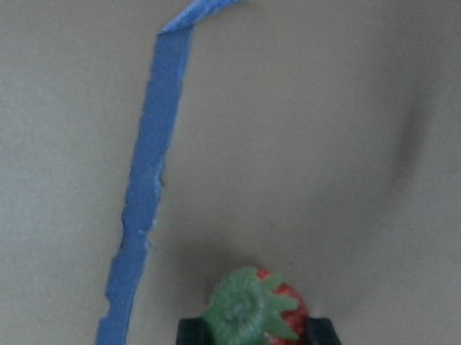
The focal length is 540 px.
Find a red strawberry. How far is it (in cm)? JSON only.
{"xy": [254, 316], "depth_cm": 14.4}
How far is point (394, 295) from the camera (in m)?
0.17
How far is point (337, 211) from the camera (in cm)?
16.5
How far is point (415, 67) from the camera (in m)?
0.16
